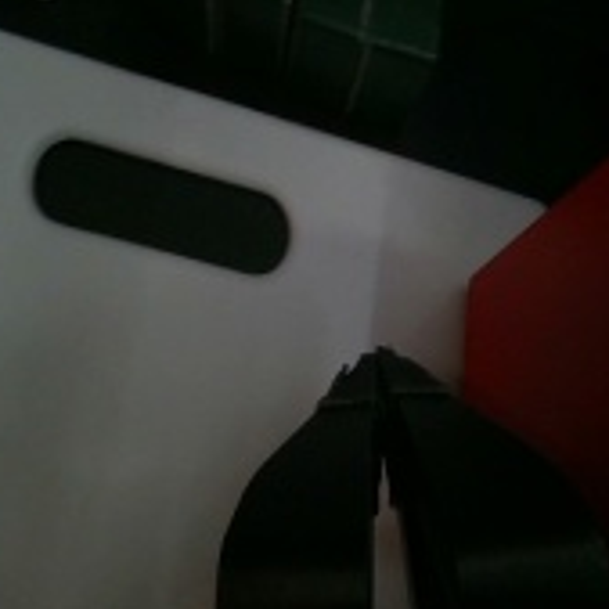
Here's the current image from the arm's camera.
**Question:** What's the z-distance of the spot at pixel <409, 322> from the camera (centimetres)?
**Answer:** Roughly 19.8 cm

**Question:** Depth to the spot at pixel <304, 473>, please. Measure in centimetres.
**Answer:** Roughly 8.8 cm

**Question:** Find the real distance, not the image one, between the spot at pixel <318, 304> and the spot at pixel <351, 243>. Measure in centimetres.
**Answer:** Roughly 2.1 cm

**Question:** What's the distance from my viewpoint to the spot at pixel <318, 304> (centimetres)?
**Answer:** Roughly 19.5 cm

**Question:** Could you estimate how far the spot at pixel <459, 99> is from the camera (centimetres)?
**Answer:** Roughly 22.0 cm

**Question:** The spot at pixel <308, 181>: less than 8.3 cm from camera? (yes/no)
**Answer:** No

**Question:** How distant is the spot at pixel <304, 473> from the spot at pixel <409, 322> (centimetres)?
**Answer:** Roughly 11.7 cm

